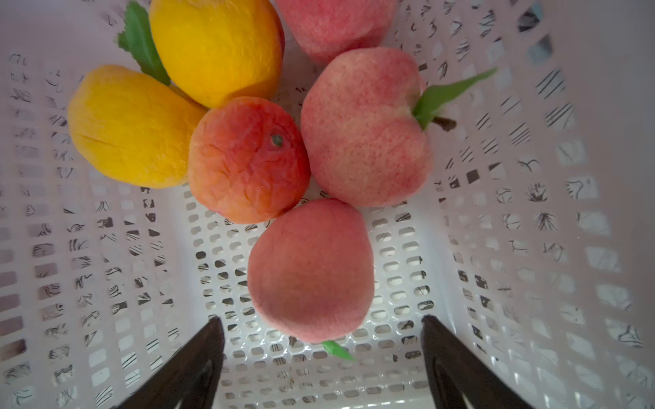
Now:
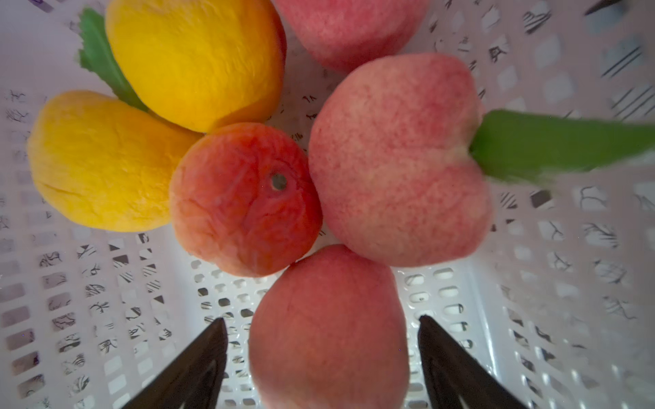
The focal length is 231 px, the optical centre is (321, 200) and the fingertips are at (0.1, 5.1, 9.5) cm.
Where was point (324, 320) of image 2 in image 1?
[309, 236]
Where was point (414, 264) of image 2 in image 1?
[377, 196]
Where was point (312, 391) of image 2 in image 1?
[299, 285]
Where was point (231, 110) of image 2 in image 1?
[241, 86]
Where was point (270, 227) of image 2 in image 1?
[270, 171]
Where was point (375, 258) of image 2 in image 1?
[348, 195]
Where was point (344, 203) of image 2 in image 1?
[326, 149]
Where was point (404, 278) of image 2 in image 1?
[375, 234]
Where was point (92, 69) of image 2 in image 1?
[128, 49]
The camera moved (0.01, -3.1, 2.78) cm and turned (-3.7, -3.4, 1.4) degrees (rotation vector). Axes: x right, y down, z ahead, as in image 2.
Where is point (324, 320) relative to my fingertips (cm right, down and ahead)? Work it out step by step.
Match in image 1: (309, 236)
Lens distortion: small
Corrected for the turn = (309, 236) rotated by (3.7, 3.4, -1.4) degrees = (323, 221)
Disparity in y = 221 − 320 = -99 px
Pixels from centre = 221 − 200 = 21 px
Depth = (focal length × move down − pixels from centre × move ahead) ÷ disparity = (231 × (-3.1) − 21 × 2.78) ÷ (-99) = (-716.1 − 58.38) ÷ (-99) = -774.48 ÷ (-99) = 7.8 cm
Right of the camera ≈ 0.1 cm
Down from the camera ≈ 3.8 cm
Offset = (right, down, depth) − fingertips = (0.1, 3.8, 7.8) − (0.1, 5.1, 9.5) = (0.0, -1.3, -1.7) cm
Would closing now pinch that exact spot? no
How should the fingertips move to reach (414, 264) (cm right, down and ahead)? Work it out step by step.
Match in image 1: (377, 196)
Lens distortion: small
Corrected for the turn = (377, 196) rotated by (3.7, 3.4, -1.4) degrees = (392, 179)
Disparity in y = 179 − 264 = -85 px
Pixels from centre = 179 − 200 = -21 px
Depth = (focal length × move down − pixels from centre × move ahead) ÷ disparity = (231 × (-3.1) − (-21) × 2.78) ÷ (-85) = (-716.1 − (-58.38)) ÷ (-85) = -657.72 ÷ (-85) = 7.7 cm
Right of the camera = (x − centre x) × depth ÷ focal length = (414 − 321) × 7.7 ÷ 231 = 3.1 cm
Down from the camera = (y − centre y) × depth ÷ focal length = (264 − 200) × 7.7 ÷ 231 = 2.1 cm
Offset = (right, down, depth) − fingertips = (3.1, 2.1, 7.7) − (0.1, 5.1, 9.5) = (3.0, -3.0, -1.8) cm
Would closing now pinch that exact spot? no
